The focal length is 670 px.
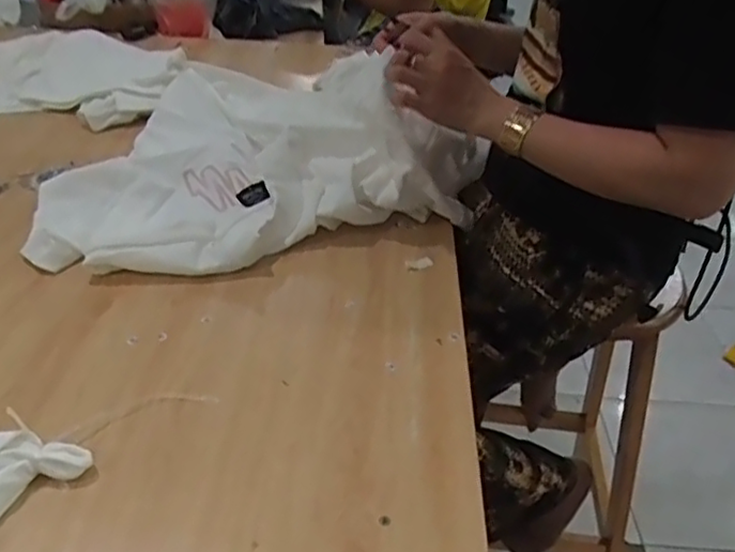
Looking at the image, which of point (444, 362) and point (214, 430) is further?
point (444, 362)

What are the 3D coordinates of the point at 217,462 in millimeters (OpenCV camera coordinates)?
(-112, 140, 508)

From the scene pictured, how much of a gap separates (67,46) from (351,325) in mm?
846

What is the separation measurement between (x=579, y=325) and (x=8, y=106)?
86.2 centimetres

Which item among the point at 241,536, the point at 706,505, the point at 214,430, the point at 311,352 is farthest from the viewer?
the point at 706,505

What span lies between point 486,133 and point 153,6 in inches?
34.73

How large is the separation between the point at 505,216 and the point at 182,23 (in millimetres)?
877

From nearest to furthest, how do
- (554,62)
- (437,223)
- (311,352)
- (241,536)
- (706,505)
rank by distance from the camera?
(241,536) < (311,352) < (554,62) < (437,223) < (706,505)

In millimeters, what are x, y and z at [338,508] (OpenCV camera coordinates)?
(-21, 166, 484)

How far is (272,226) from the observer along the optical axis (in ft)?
2.356

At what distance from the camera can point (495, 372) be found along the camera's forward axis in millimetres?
767

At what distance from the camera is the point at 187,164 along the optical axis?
0.847 metres

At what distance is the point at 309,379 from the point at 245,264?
17.0 cm

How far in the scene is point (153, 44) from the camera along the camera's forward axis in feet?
4.307

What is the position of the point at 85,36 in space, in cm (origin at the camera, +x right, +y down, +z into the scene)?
(-50.3, -42.6, 117.9)

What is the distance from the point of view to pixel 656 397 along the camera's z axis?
1643 mm

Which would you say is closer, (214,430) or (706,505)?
(214,430)

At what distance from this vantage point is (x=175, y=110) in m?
0.962

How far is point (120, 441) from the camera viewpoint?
0.520m

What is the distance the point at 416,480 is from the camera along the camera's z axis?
1.662 ft

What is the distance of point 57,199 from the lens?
0.784m

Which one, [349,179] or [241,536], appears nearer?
[241,536]

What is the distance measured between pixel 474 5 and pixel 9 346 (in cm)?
124.5
